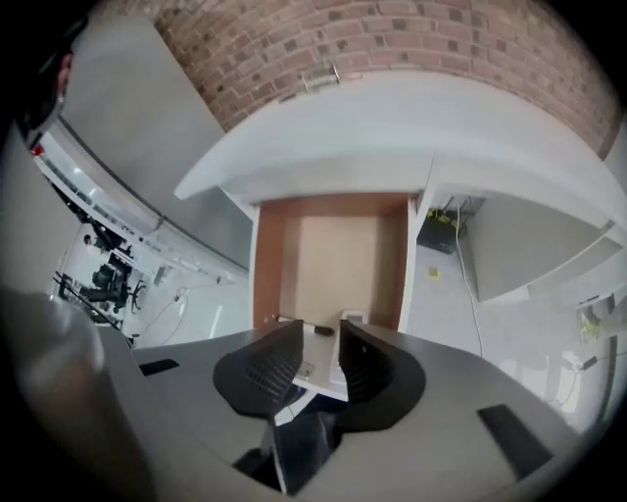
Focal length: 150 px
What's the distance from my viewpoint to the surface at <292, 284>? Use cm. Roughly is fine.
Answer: 35 cm
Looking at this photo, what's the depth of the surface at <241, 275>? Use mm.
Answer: 722 mm
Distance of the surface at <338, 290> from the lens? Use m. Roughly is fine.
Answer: 0.31 m
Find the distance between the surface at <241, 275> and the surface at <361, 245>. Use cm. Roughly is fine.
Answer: 67 cm
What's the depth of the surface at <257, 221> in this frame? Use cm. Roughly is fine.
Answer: 28 cm
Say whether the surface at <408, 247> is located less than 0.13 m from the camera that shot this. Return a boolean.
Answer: false
